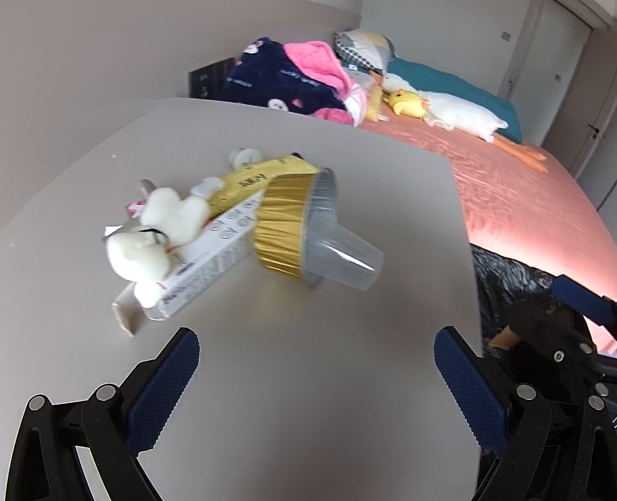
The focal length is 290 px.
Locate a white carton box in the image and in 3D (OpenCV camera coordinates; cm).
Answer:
(205, 267), at (-6.7, 1.1, 18.0)

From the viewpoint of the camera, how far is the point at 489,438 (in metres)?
0.056

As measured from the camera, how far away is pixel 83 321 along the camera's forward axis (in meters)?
0.158

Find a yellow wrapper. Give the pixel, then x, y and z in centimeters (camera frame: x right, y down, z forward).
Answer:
(257,178), at (-4.6, -6.4, 25.0)

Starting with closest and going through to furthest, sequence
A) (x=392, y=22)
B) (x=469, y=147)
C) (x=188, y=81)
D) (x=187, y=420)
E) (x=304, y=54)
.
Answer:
(x=187, y=420), (x=188, y=81), (x=304, y=54), (x=469, y=147), (x=392, y=22)

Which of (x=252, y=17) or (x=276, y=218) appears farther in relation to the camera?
(x=252, y=17)

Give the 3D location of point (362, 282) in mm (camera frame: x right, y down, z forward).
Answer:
(37, 22, 197)

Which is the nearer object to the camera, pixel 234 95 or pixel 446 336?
pixel 446 336

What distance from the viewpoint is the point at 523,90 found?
2.711 metres

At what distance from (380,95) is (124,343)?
158.5cm

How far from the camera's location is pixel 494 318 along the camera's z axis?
0.464m

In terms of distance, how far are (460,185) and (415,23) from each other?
220.5cm

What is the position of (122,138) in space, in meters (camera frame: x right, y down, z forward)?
(-0.266, -0.160, 0.327)

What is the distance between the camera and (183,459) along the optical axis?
117mm

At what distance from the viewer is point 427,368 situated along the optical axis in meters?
0.174

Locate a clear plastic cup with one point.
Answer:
[317, 239]

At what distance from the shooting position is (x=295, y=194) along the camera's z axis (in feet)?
0.545

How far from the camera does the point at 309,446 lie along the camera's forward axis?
0.441 feet

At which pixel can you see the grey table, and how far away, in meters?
[299,380], 0.161 meters

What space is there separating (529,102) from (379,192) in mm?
4409

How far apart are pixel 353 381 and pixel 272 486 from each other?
82 millimetres
